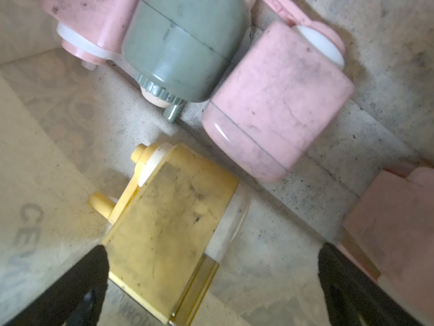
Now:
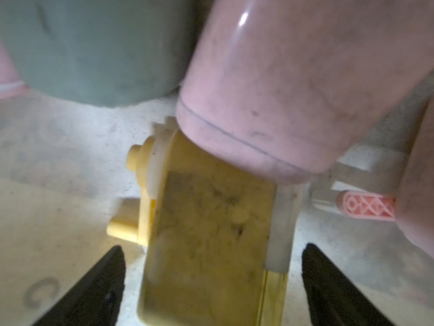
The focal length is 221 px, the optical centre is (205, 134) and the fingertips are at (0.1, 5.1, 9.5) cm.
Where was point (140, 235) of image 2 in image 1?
[114, 212]
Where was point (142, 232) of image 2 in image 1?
[117, 209]
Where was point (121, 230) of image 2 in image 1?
[99, 205]
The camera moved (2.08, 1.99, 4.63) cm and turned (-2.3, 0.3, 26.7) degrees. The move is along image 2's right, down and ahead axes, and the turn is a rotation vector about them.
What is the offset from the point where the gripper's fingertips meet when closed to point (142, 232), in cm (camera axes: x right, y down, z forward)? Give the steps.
In image 1: (117, 209)
Lens distortion: small, but non-square pixels can throw off triangulation
Estimated depth ~ 12.0 cm
Right of the camera ~ -3.4 cm
Down from the camera ~ 5.0 cm
From the fingertips = (right, down, depth) - fingertips = (-3.4, 5.0, 12.0) - (0.1, 5.1, 9.5) = (-3.5, -0.1, 2.5) cm
Would the fingertips close on that exact spot? no
